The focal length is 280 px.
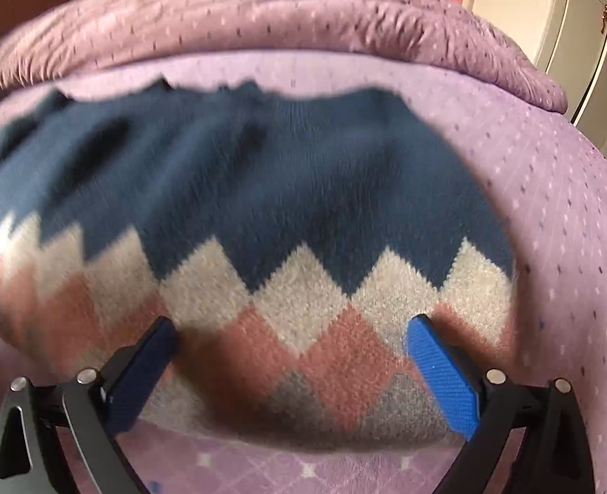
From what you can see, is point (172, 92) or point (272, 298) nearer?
point (272, 298)

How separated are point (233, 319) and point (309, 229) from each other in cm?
5.9

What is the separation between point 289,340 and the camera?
12.1 centimetres

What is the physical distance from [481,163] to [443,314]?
229mm

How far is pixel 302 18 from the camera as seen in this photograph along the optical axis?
0.37m

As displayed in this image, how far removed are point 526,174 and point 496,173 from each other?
0.07 m

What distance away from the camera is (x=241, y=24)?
36.7cm

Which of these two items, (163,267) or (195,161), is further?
(195,161)

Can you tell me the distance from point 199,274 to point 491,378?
0.13 meters

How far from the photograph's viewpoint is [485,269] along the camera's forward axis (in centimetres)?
12.4

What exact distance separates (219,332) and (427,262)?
0.11 m

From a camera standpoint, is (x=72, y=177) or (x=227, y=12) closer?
(x=72, y=177)

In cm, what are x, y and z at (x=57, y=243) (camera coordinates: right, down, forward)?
(-15.0, 0.0, 12.4)

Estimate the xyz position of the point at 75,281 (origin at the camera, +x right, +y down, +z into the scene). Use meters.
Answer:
(-0.125, 0.021, 0.117)

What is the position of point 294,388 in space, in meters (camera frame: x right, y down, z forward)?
(-0.003, 0.061, 0.112)

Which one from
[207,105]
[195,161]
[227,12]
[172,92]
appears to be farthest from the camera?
[227,12]

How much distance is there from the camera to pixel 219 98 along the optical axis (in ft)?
0.79

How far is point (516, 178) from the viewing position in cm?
25.2

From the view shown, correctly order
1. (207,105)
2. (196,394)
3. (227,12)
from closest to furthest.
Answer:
(196,394)
(207,105)
(227,12)

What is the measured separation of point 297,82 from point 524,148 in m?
0.34

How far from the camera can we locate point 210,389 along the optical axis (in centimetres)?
11.0

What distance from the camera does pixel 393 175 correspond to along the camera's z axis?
0.17 meters

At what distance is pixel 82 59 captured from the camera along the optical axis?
0.35 m
